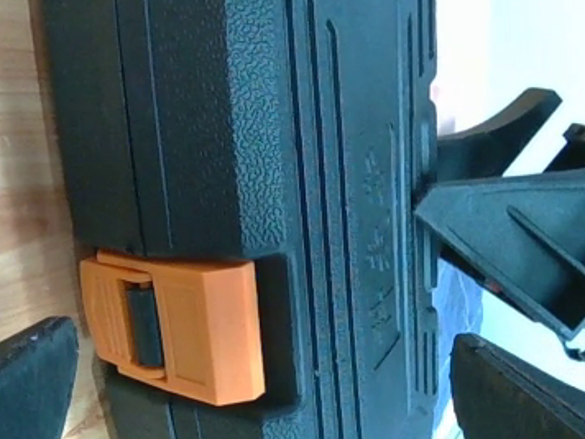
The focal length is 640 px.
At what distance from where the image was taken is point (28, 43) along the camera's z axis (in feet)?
0.54

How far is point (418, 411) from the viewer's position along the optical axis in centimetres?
25.3

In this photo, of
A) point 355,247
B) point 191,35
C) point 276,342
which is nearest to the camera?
point 191,35

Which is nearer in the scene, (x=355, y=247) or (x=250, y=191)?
(x=250, y=191)

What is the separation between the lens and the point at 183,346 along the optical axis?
158mm

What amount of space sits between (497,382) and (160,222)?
0.08 m

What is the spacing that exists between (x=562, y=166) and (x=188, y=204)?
24.4cm

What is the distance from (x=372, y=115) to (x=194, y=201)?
0.231 ft

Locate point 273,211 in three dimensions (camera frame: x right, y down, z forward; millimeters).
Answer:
(-4, -2, 147)

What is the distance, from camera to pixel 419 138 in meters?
0.23

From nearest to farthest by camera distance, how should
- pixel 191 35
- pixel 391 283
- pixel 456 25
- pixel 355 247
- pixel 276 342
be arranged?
pixel 191 35 → pixel 276 342 → pixel 355 247 → pixel 391 283 → pixel 456 25

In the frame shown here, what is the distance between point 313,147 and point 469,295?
0.40 meters

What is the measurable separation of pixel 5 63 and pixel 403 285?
0.14 m

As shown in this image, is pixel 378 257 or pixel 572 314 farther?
pixel 572 314

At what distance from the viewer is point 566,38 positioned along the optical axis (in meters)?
0.62

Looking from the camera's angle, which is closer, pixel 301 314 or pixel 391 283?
pixel 301 314

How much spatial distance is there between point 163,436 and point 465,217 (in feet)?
0.42

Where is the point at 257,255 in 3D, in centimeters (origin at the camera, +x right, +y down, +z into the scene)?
(-0.8, 0.8, 14.8)

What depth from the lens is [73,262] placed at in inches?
7.07

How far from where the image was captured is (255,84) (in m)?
0.14

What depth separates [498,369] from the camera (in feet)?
0.39

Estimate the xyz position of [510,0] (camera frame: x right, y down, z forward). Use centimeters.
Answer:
(20.9, -20.9, 63.9)

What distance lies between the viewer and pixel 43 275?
6.72 inches
